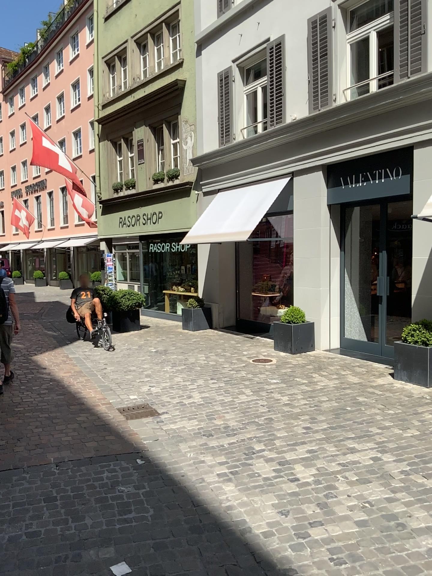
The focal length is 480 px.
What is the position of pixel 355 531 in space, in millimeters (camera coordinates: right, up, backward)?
(841, -1485, -2912)

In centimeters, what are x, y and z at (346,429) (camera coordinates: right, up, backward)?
(121, -133, -447)

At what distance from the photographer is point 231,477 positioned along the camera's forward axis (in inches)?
141

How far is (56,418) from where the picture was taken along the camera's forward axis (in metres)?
4.95

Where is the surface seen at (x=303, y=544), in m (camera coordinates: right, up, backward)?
(0.51, -1.50, -2.79)

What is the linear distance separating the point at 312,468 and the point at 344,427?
907 millimetres

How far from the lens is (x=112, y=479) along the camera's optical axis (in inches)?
141

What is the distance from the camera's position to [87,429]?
4621 mm

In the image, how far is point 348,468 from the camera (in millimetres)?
3717

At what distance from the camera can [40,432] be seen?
4578mm

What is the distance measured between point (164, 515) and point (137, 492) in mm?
363

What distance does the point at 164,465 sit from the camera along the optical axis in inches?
150

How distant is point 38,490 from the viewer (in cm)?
338

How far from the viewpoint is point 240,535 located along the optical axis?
288 cm
